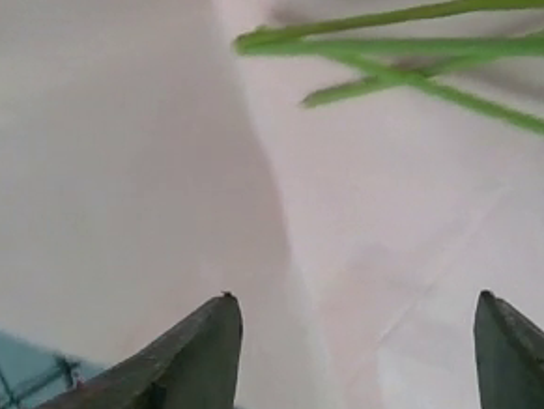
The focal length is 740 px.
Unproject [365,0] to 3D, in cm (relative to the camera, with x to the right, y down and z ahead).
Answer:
(3.4, -7.4, 26.4)

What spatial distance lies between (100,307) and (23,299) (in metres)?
0.03

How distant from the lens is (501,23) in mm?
219

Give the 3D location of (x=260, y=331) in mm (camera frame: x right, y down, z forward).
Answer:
(-5, 65, 381)

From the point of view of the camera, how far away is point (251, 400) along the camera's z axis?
391 mm

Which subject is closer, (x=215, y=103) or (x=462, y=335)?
(x=462, y=335)

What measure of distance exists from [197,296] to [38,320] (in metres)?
0.07

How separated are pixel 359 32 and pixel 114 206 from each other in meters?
0.14

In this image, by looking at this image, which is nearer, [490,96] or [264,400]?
[490,96]

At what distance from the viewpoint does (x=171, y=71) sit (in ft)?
1.11

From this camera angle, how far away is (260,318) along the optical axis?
37.9 cm

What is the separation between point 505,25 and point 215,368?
0.15 m

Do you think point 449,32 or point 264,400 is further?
point 264,400

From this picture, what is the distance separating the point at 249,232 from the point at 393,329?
86mm

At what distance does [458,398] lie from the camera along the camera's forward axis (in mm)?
320

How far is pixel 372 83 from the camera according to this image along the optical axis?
281mm

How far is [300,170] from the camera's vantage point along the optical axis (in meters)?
0.35

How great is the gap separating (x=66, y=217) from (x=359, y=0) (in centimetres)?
16.3

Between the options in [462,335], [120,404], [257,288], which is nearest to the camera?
[120,404]

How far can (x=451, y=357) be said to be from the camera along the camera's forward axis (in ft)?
1.03

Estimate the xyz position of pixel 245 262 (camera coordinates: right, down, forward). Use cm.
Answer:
(-1.2, 2.9, 37.1)

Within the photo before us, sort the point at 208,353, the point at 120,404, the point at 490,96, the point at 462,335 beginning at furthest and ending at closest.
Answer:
1. the point at 462,335
2. the point at 490,96
3. the point at 208,353
4. the point at 120,404

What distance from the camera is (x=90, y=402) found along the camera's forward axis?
0.09m
